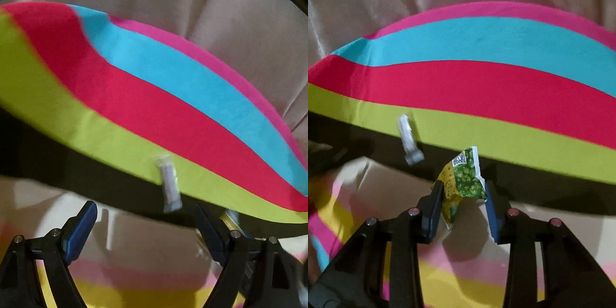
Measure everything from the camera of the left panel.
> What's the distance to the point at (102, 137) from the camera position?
Around 13.6 cm
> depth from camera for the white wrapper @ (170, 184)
Around 14.5 cm
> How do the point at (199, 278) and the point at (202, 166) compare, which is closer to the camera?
The point at (199, 278)
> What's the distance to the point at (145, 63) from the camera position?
Around 14.3 cm
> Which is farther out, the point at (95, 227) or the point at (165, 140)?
The point at (165, 140)
